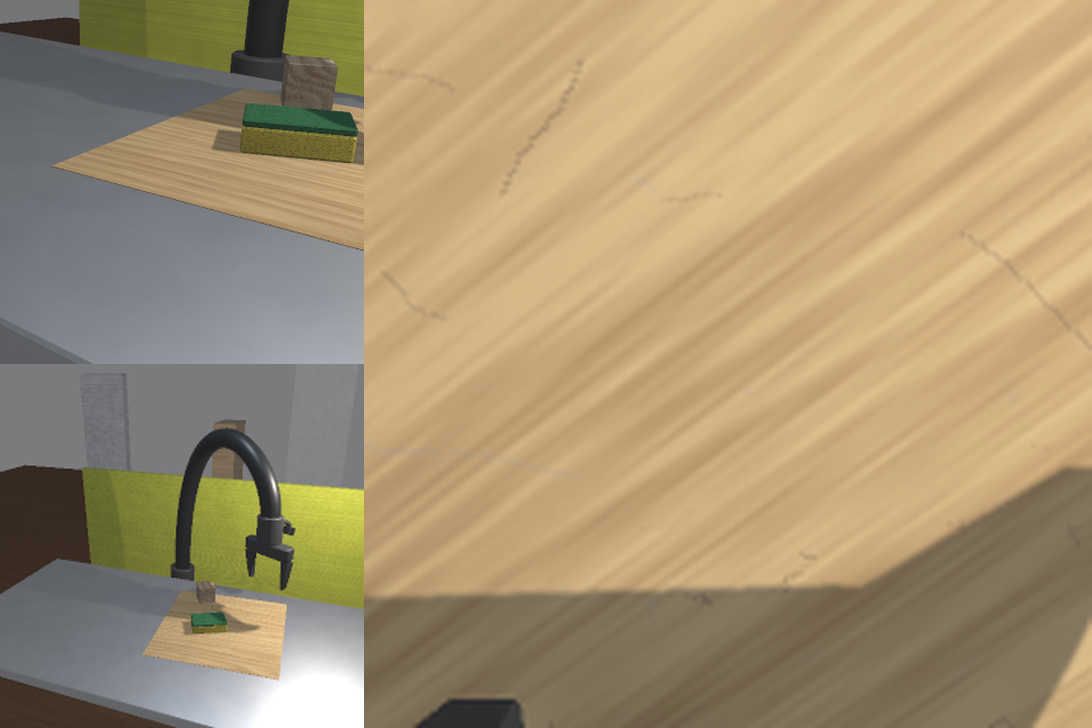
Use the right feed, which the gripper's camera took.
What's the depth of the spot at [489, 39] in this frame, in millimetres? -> ~248 millimetres
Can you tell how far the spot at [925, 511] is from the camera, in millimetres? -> ~272 millimetres
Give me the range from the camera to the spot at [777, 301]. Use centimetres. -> ~26.0 centimetres
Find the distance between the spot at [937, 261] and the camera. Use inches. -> ~10.0 inches
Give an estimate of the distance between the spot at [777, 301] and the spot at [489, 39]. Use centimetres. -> ~6.4 centimetres
